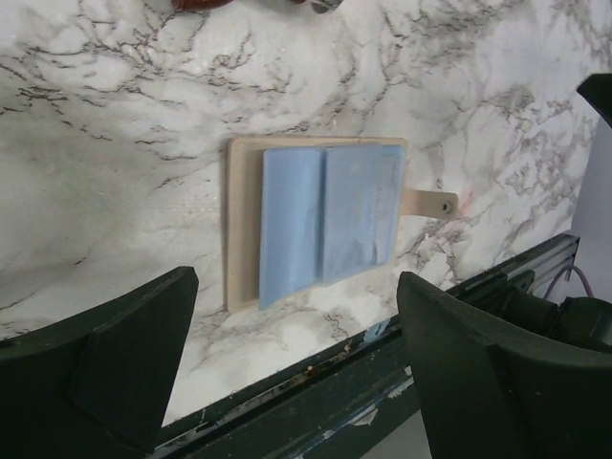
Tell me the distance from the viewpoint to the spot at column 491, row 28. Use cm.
Around 33.7 centimeters
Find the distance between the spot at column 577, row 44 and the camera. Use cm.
Around 47.7 centimeters
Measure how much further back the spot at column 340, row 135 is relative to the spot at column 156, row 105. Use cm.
Around 8.1 centimeters
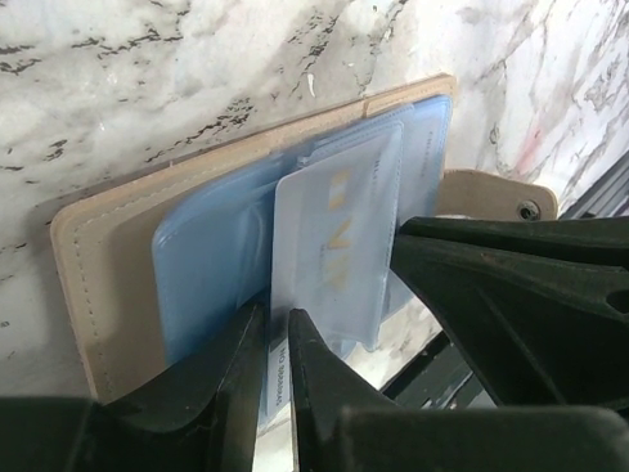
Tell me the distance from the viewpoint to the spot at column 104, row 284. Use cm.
Around 10.4 centimeters
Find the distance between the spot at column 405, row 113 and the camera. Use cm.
Around 16.8 centimeters
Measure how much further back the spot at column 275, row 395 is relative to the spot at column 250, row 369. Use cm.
Around 5.1 centimeters
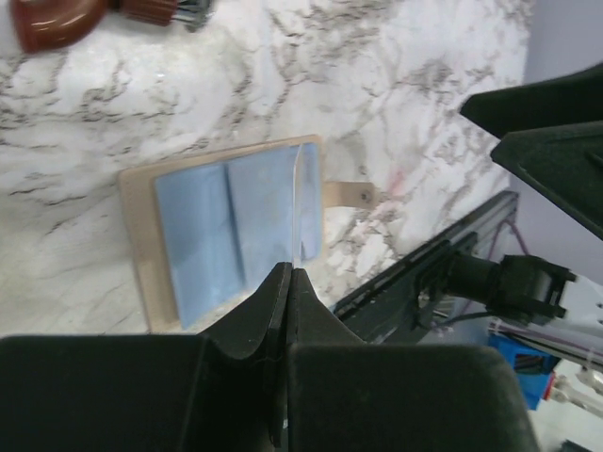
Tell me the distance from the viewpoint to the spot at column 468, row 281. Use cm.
Around 51.5 centimeters
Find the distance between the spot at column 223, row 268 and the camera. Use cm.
Around 24.4 centimeters
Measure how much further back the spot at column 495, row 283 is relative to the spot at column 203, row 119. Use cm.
Around 27.0 centimeters
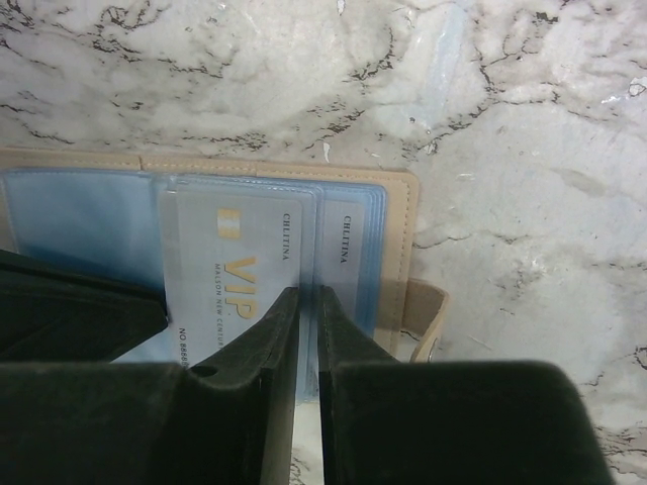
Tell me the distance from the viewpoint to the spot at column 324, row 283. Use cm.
Around 14.9 centimeters
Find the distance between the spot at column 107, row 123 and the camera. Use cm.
Around 14.7 centimeters
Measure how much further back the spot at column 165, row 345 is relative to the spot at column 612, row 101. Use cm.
Around 4.0 centimeters
